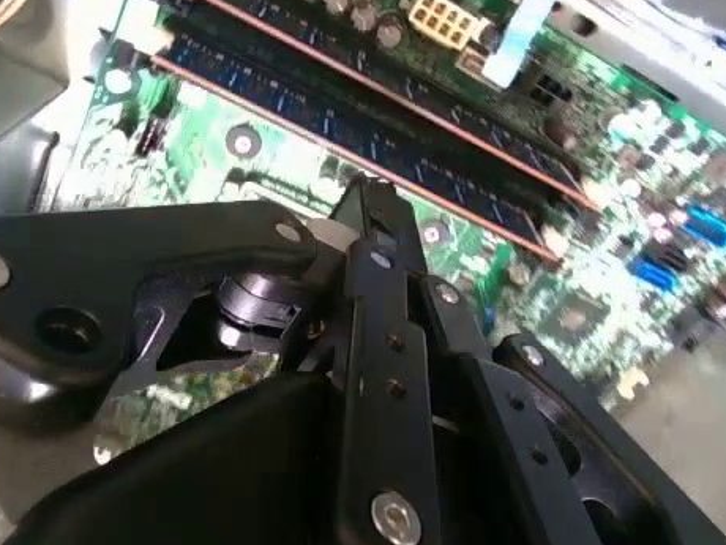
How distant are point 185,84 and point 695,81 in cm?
17.3

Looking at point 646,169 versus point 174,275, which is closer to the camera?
point 174,275

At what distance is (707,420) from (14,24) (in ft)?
0.921

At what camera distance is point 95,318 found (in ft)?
0.232

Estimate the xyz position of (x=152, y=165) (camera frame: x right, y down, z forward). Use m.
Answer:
(-0.072, -0.037, 0.211)

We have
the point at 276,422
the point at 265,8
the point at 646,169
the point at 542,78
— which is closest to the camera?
the point at 276,422

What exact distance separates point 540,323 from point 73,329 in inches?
8.33

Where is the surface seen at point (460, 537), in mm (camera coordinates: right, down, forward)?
(11, 31, 75)

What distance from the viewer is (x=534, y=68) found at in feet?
0.640

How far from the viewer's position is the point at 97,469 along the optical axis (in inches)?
2.47

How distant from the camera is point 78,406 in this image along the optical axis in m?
0.067

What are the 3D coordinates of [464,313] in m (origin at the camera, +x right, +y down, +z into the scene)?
(0.020, 0.008, 0.121)

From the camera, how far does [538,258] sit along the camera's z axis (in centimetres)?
23.5

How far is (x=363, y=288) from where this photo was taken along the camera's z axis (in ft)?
0.349

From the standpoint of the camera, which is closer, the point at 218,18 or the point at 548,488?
the point at 548,488

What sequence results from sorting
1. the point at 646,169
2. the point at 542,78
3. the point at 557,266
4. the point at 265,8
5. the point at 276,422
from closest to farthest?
the point at 276,422 < the point at 265,8 < the point at 542,78 < the point at 646,169 < the point at 557,266

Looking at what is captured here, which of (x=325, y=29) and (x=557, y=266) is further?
(x=557, y=266)

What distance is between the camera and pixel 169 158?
21.0cm

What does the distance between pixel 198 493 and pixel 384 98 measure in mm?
153

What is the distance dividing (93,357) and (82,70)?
0.547 ft

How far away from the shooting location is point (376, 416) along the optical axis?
0.253 ft

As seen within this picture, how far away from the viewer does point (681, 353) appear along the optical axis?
0.259 meters

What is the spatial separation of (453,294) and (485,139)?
0.235 feet
